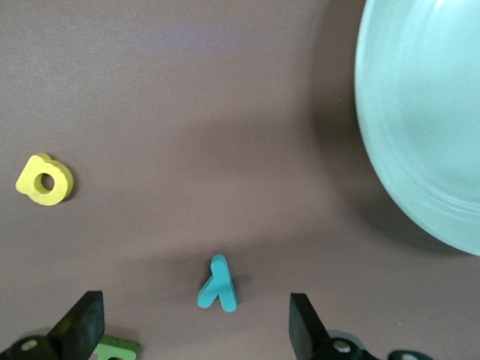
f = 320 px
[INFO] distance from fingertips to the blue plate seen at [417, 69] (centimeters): 16.0
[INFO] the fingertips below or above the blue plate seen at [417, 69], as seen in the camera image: below
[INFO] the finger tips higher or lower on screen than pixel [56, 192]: lower
